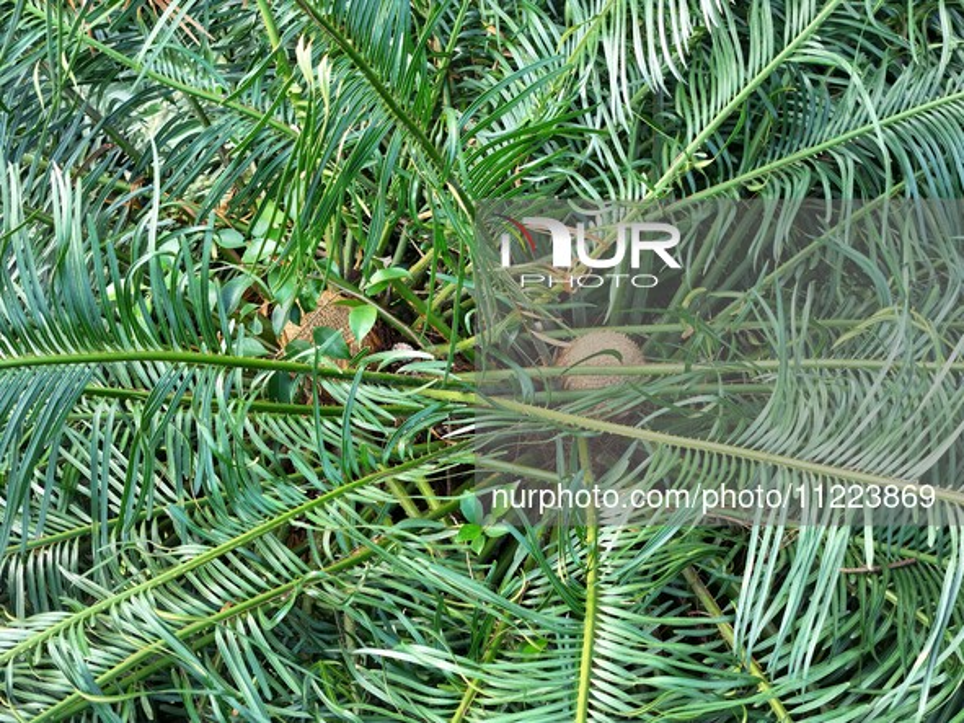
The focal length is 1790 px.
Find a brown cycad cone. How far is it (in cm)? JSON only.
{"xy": [599, 358], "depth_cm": 246.4}
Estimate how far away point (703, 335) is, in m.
2.394
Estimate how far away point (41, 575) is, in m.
2.416
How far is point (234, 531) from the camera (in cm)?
233.3
